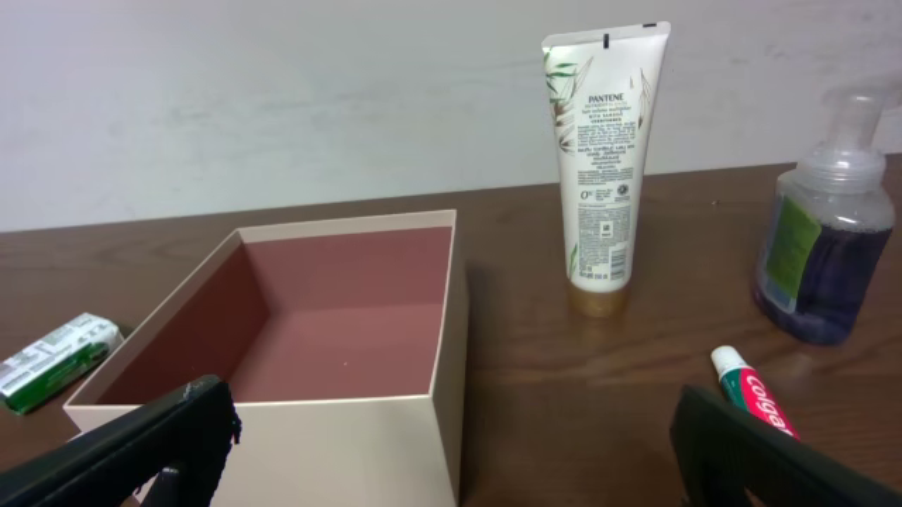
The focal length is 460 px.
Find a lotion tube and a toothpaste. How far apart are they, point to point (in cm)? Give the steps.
Lotion tube: pixel (602, 155), depth: about 30.8 cm
Toothpaste: pixel (754, 395), depth: about 26.3 cm
Gap in the image plane: about 16.5 cm
Depth gap = 30.8 - 26.3 = 4.5 cm
Straight-line distance = sqrt(gap in the image plane^2 + depth gap^2) = sqrt(16.5^2 + 4.5^2) = 17.1 cm
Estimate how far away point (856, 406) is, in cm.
27.0
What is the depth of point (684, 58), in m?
0.523
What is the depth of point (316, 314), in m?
0.420
